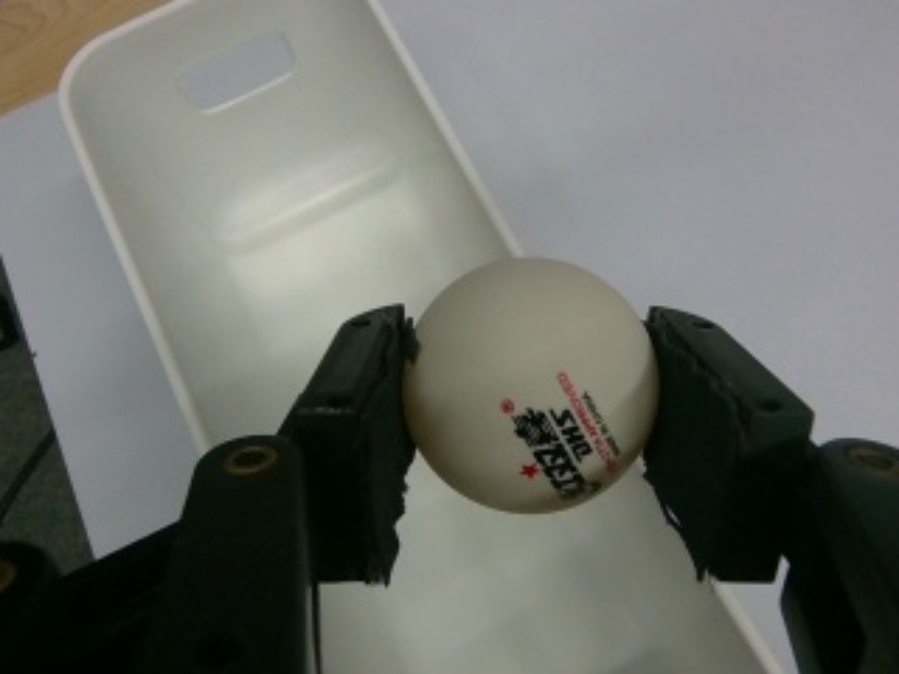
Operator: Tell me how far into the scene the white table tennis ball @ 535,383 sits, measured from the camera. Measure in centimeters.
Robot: ~8.5 cm.
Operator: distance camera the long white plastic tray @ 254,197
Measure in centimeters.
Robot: ~26.0 cm.
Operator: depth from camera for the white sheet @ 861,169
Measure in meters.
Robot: ~0.254 m.
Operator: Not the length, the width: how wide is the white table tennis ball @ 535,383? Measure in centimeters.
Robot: ~3.8 cm.
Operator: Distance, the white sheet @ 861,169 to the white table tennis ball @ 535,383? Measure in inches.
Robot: ~9.6 in.
